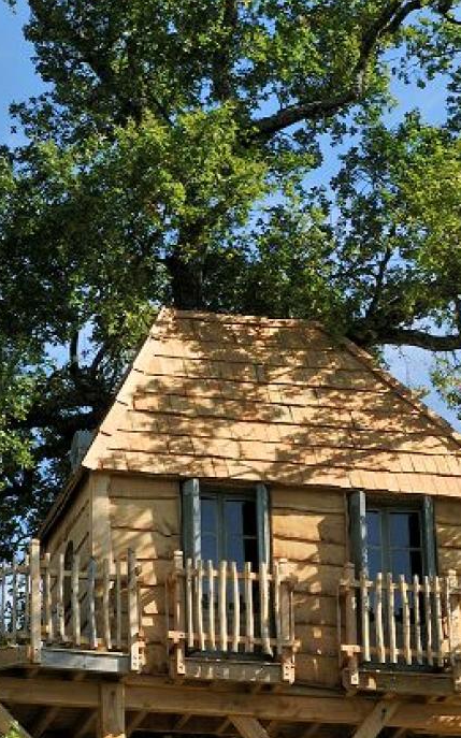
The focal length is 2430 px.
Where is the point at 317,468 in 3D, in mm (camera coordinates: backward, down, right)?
(-28152, 1158, 1008)

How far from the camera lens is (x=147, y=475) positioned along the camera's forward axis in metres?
27.3

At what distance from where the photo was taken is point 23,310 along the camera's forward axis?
31.4m

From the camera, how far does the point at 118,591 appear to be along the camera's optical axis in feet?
86.7

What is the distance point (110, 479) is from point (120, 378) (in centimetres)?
574

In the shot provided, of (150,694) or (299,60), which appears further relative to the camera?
(299,60)

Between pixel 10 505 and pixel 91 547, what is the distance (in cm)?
651

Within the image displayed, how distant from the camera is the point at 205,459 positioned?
27721 mm

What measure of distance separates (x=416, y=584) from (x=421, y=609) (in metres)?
0.91

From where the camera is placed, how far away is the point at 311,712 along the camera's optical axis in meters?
27.1

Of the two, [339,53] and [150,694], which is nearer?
[150,694]

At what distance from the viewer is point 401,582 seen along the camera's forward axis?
27.3 meters

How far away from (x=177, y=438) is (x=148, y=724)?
326 cm

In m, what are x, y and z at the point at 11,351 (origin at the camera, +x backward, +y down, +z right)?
(-30.24, -0.21, -2.72)

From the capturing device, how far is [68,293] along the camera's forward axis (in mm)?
30935

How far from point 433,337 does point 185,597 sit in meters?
6.34

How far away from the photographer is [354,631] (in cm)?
2715

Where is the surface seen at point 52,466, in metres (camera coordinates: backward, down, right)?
(-33.32, 1.34, -2.44)

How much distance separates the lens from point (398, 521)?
28476mm

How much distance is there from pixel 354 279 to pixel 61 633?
7.44 m

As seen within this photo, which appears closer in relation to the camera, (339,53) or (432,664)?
(432,664)
